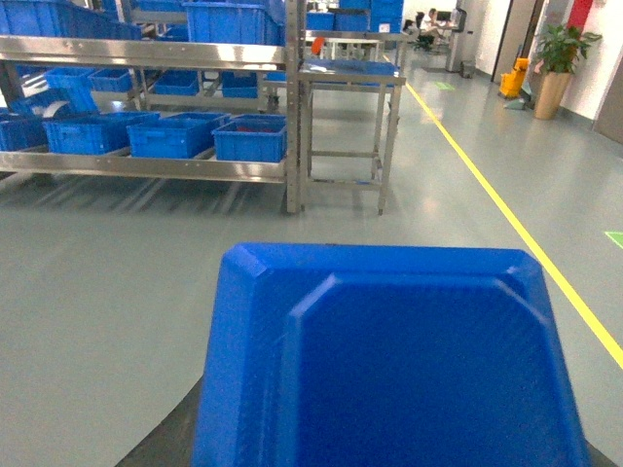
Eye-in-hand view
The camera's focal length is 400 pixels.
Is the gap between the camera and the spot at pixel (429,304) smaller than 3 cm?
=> No
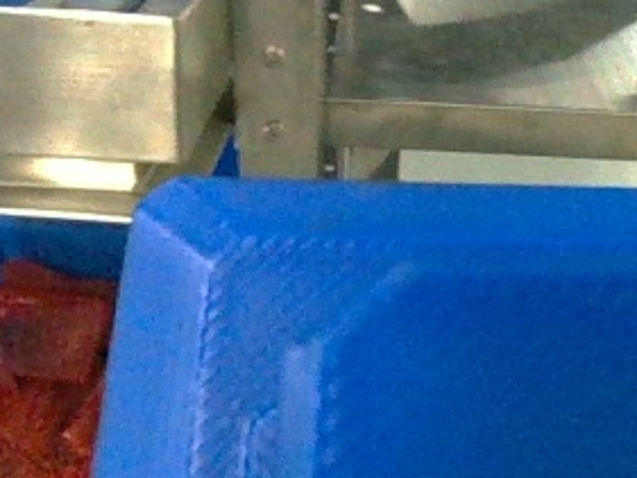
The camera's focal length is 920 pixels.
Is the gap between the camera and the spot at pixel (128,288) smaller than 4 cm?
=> No
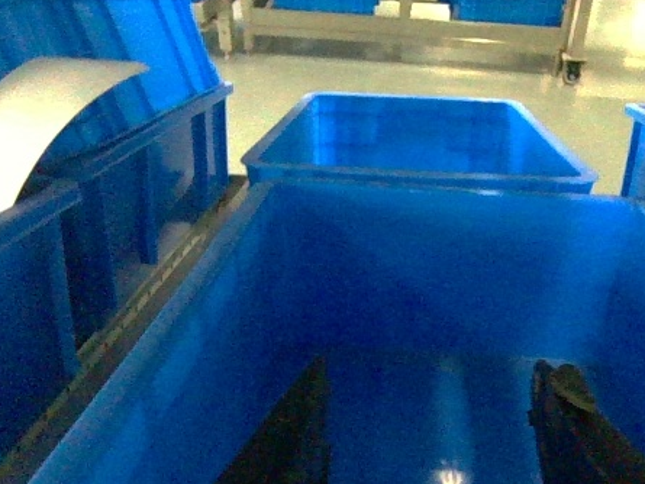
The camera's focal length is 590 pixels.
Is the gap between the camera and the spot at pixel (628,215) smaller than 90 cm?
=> Yes
